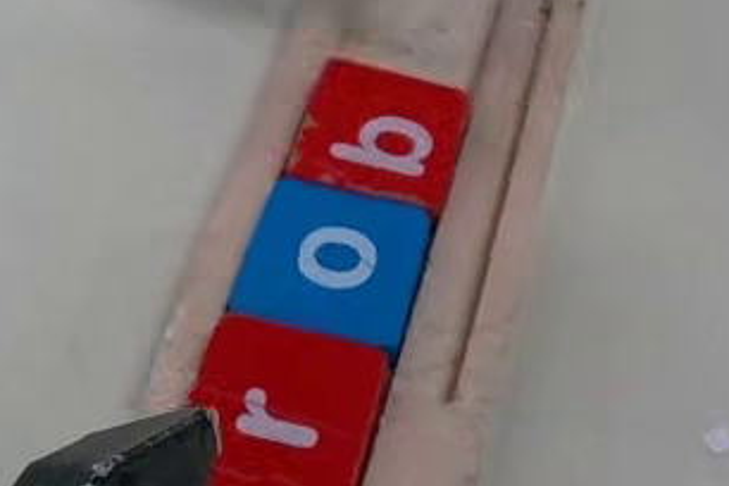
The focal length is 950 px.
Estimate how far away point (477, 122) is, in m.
0.20
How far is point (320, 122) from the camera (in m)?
0.19
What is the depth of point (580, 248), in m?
0.19
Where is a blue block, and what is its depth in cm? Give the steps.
Position in the image: (337, 258)
Endpoints: (252, 238), (417, 284)
Span in the image = √((417 − 252)² + (284 − 238)²) = 171 px
True span ≈ 3.2 cm
Depth = focal length × true span / span in the image = 950 × 3.2 / 171 = 17.8 cm
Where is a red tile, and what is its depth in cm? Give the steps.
Position in the image: (294, 394)
Endpoints: (191, 395), (372, 438)
Span in the image = √((372 − 191)² + (438 − 395)²) = 186 px
True span ≈ 3.2 cm
Depth = focal length × true span / span in the image = 950 × 3.2 / 186 = 16.3 cm
